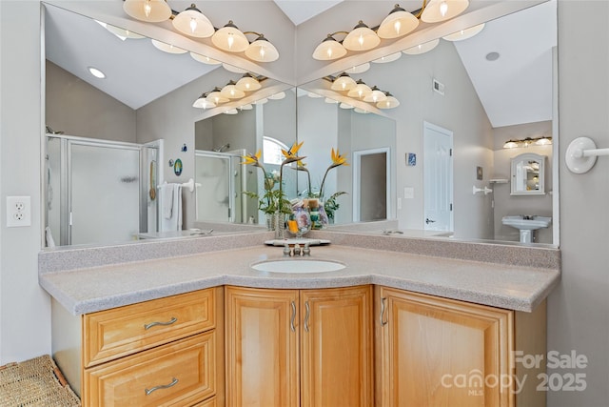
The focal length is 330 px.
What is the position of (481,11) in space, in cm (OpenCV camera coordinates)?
(84, -91, 158)

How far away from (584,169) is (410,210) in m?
0.82

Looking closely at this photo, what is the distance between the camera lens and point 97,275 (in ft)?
4.50

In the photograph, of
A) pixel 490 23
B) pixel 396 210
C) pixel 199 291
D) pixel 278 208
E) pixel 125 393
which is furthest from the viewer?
pixel 278 208

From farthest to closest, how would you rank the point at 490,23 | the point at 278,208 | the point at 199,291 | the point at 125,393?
1. the point at 278,208
2. the point at 490,23
3. the point at 199,291
4. the point at 125,393

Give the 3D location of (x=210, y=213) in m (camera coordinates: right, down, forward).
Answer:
(-0.59, 0.07, 2.10)

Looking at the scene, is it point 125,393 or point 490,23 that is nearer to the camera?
point 125,393

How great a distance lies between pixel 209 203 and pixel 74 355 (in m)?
1.12

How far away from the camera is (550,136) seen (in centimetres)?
141

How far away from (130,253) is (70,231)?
27 cm

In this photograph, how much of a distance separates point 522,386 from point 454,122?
1229mm

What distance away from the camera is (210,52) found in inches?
80.7

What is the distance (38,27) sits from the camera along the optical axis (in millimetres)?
1396

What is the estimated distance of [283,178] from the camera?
2.52m

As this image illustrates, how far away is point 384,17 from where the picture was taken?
2010 mm

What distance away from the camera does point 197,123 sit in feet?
6.69

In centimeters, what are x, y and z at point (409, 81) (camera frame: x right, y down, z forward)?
(61, -71, 194)

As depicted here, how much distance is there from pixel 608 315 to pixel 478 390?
62cm

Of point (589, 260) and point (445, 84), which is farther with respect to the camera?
point (445, 84)

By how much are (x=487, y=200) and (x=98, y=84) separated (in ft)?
6.48

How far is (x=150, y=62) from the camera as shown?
71.2 inches

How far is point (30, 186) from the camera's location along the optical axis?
54.3 inches

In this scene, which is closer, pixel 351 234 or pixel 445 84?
pixel 445 84
